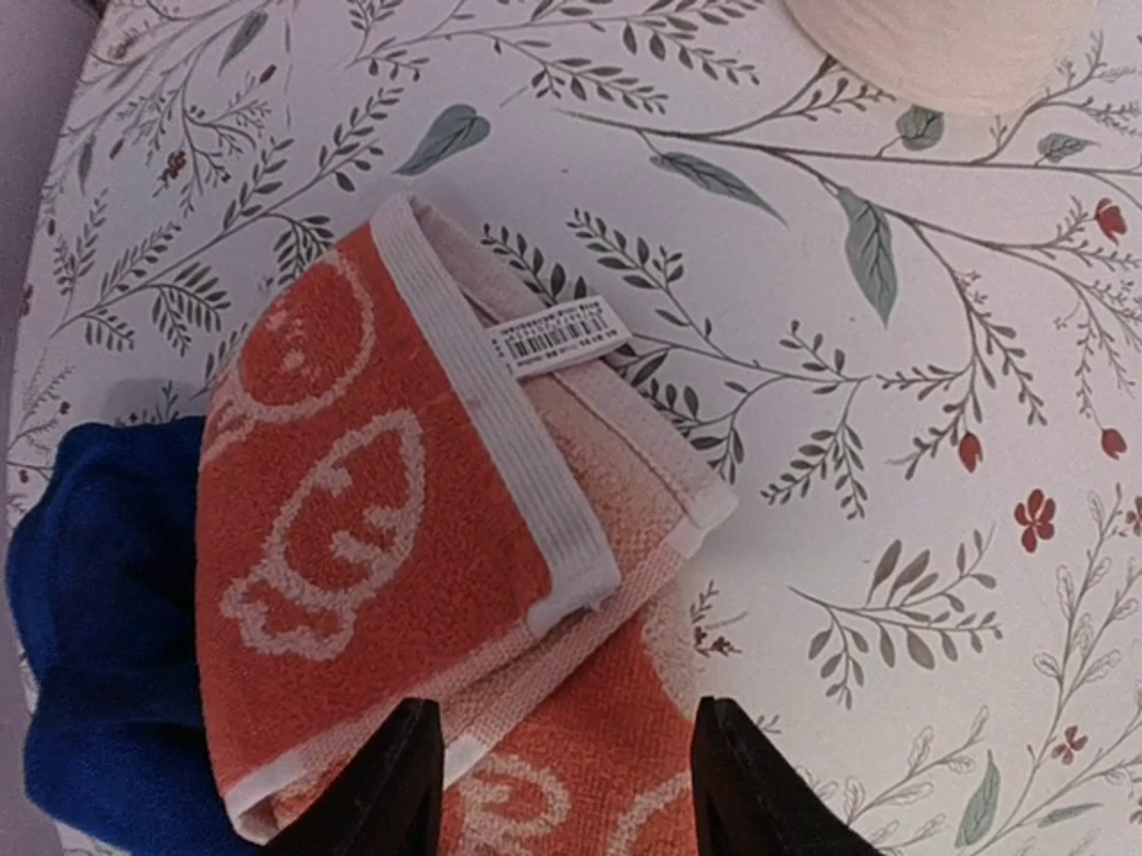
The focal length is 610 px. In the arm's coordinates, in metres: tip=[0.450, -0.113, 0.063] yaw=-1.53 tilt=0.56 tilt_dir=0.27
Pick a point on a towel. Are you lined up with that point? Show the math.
Towel: at (438, 526)
Spot straight below the gripper: (583, 683)
Gap right in the picture ≈ -0.032 m
Gap up in the picture ≈ 0.032 m
Picture right, in the arm's axes = (cos(yaw), sin(yaw)) = (cos(-1.53), sin(-1.53)) = (0.041, -0.999)
Picture up, in the arm's axes = (-sin(yaw), cos(yaw)) = (0.999, 0.041)
Move = gap right · picture right + gap up · picture up = -0.032 · (0.041, -0.999) + 0.032 · (0.999, 0.041) = (0.031, 0.033) m
New position = tip + move = (0.450, -0.113) + (0.031, 0.033) = (0.481, -0.080) m
Length of the move = √(0.031² + 0.033²) = 0.045 m
Lined up (within 0.02 m)? 0.045 ≥ 0.02, so no
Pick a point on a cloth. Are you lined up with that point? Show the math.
Cloth: at (100, 557)
Spot straight below the gripper: (583, 683)
Gap right in the picture ≈ -0.128 m
Gap up in the picture ≈ 0.019 m
Picture right, in the arm's axes = (cos(yaw), sin(yaw)) = (cos(-1.53), sin(-1.53)) = (0.041, -0.999)
Picture up, in the arm's axes = (-sin(yaw), cos(yaw)) = (0.999, 0.041)
Move = gap right · picture right + gap up · picture up = -0.128 · (0.041, -0.999) + 0.019 · (0.999, 0.041) = (0.014, 0.129) m
New position = tip + move = (0.450, -0.113) + (0.014, 0.129) = (0.464, 0.016) m
Length of the move = √(0.014² + 0.129²) = 0.130 m
Lined up (within 0.02 m)? 0.130 ≥ 0.02, so no
